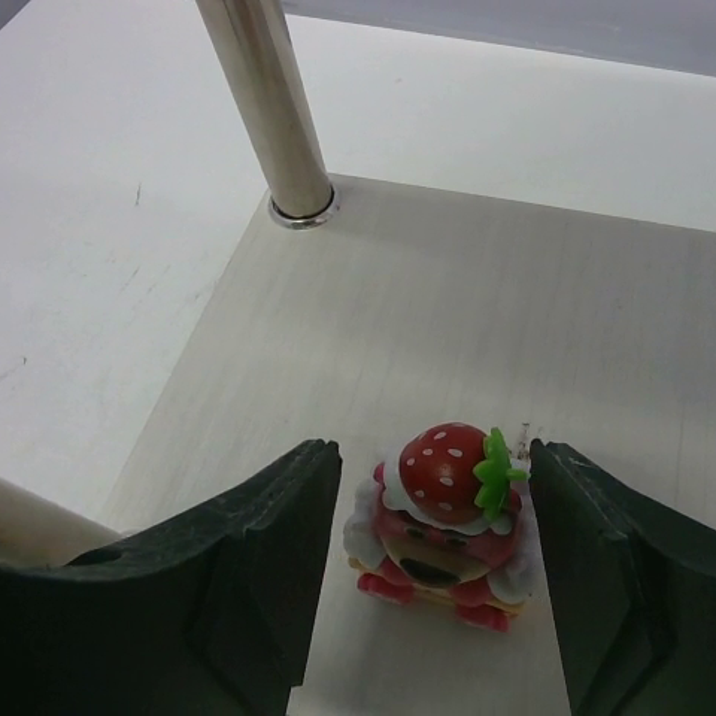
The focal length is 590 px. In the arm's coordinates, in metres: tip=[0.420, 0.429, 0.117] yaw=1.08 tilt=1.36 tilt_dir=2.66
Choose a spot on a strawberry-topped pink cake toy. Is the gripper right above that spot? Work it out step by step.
Strawberry-topped pink cake toy: at (448, 522)
Going straight down, the gripper lands at: (434, 480)
Offset right in the image: about 0.005 m
Offset up in the image: about -0.027 m
Image right, in the arm's axes = (cos(yaw), sin(yaw)) = (cos(1.08), sin(1.08)) = (0.471, 0.882)
Image up, in the arm's axes = (-sin(yaw), cos(yaw)) = (-0.882, 0.471)
Move = offset right * image right + offset up * image up = 0.005 * (0.471, 0.882) + (-0.027) * (-0.882, 0.471) = (0.026, -0.008) m
Target = tip + move = (0.420, 0.429) + (0.026, -0.008) = (0.446, 0.421) m
Distance to move = sqrt(0.026^2 + (-0.008)^2) = 0.027 m
Lined up (within 0.02 m)? 0.027 >= 0.02, so no
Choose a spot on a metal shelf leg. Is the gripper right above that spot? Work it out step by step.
Metal shelf leg: at (279, 112)
Going straight down, the gripper lands at: (434, 480)
Offset right in the image: about -0.053 m
Offset up in the image: about 0.116 m
Image right, in the arm's axes = (cos(yaw), sin(yaw)) = (cos(1.08), sin(1.08)) = (0.471, 0.882)
Image up, in the arm's axes = (-sin(yaw), cos(yaw)) = (-0.882, 0.471)
Move = offset right * image right + offset up * image up = -0.053 * (0.471, 0.882) + 0.116 * (-0.882, 0.471) = (-0.127, 0.008) m
Target = tip + move = (0.420, 0.429) + (-0.127, 0.008) = (0.293, 0.437) m
Distance to move = sqrt((-0.127)^2 + 0.008^2) = 0.127 m
Lined up (within 0.02 m)? 0.127 >= 0.02, so no
